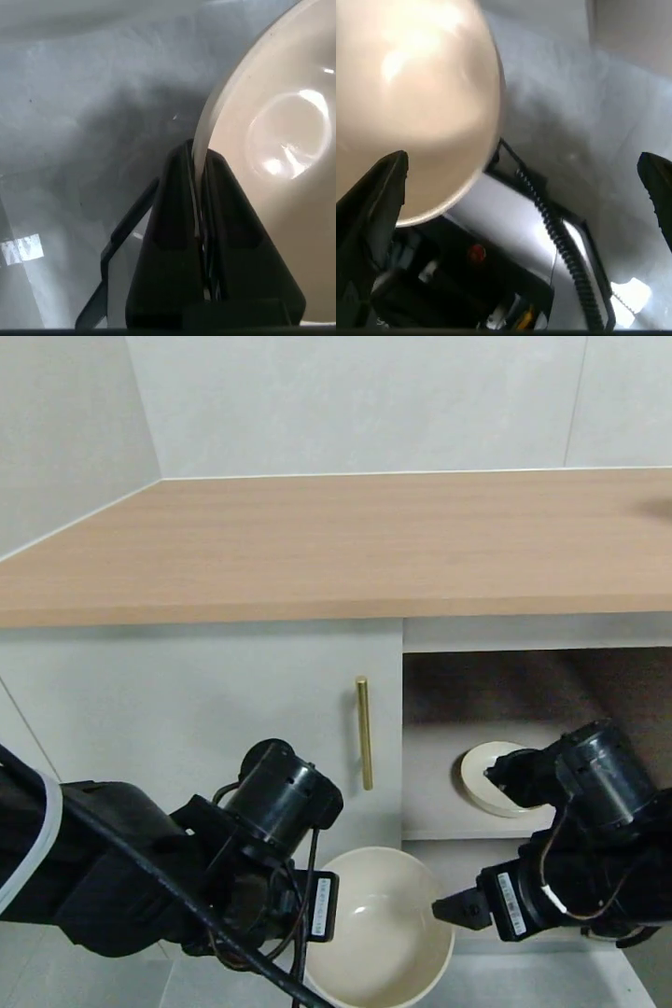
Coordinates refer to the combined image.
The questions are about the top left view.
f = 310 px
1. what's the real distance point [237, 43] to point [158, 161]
It's about 28.7 centimeters.
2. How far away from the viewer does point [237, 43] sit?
That's 59.9 centimeters.
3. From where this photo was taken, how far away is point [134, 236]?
Maybe 43.4 centimeters.
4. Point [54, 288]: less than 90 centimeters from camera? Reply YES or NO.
YES
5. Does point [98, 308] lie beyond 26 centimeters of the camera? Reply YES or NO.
YES
